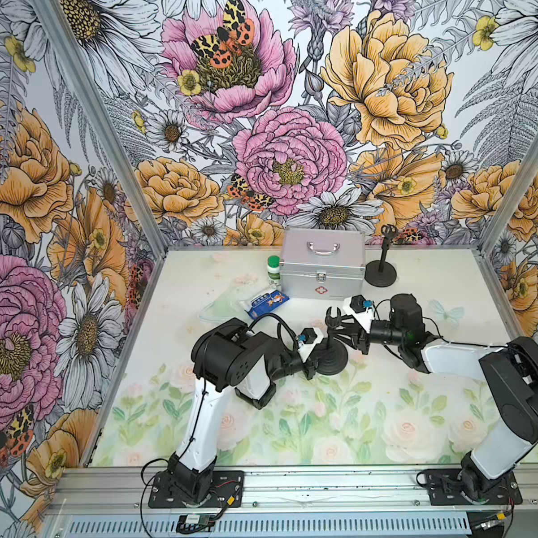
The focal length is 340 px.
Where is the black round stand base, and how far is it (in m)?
(372, 273), 1.157 m
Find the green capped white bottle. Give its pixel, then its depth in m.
(272, 266), 1.056 m
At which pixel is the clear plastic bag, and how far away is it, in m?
(231, 305), 1.076 m
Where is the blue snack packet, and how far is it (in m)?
(263, 305), 1.051 m
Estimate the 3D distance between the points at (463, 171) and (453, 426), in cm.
72.8
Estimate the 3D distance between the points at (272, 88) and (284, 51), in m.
0.087
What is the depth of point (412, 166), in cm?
102.0
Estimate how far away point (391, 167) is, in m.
1.035
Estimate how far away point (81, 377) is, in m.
0.845
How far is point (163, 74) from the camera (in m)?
0.834
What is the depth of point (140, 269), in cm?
113.8
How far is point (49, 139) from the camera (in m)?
0.739
